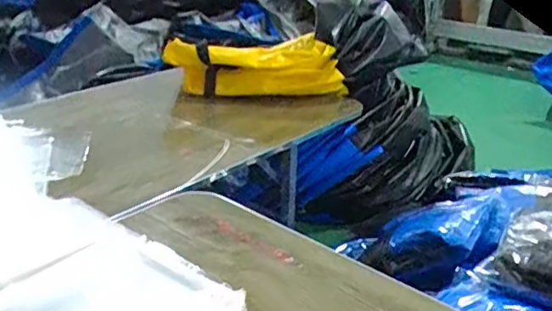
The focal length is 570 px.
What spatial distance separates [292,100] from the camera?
5.226ft

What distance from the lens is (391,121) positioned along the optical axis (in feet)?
5.863

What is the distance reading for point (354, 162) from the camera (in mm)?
1743

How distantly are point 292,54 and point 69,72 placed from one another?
123.0 cm

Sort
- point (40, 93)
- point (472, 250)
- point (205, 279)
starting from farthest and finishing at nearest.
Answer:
point (40, 93), point (472, 250), point (205, 279)

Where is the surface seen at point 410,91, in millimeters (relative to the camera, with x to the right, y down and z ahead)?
(444, -211, 1887)

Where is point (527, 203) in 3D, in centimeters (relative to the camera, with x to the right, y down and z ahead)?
(52.1, 9.9, 118.5)

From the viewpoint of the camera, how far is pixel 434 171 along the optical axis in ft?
6.270

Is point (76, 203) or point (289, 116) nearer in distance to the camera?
point (76, 203)

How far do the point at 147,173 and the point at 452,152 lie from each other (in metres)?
1.280

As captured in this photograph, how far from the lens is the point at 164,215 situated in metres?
0.942

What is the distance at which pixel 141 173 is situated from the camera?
3.636 feet

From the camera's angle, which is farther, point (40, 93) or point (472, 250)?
point (40, 93)

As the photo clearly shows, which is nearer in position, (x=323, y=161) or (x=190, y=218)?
(x=190, y=218)

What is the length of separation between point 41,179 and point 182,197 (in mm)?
280

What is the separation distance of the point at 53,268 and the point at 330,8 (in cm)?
106.2

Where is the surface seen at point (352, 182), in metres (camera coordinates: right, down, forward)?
(0.234, 0.082, 1.762)

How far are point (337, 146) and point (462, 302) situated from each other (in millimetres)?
834

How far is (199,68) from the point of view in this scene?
1587 millimetres

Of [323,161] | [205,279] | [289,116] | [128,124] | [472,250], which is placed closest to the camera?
[205,279]

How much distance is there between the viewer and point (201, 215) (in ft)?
3.124

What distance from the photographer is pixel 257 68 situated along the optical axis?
4.947 feet

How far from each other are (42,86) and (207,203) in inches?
60.95
